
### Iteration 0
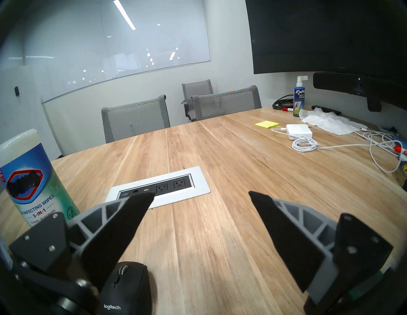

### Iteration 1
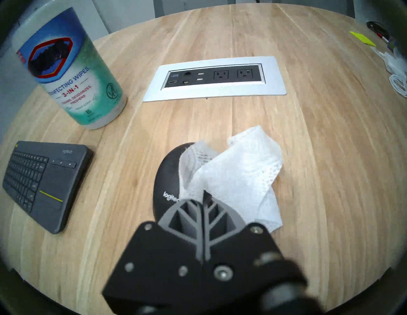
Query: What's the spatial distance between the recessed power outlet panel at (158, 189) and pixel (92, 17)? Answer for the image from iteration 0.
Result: ~284.2cm
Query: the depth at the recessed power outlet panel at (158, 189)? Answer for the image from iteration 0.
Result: ~36.4cm
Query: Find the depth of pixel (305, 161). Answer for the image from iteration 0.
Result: ~37.0cm
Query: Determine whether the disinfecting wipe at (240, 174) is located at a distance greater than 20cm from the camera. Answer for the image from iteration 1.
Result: no
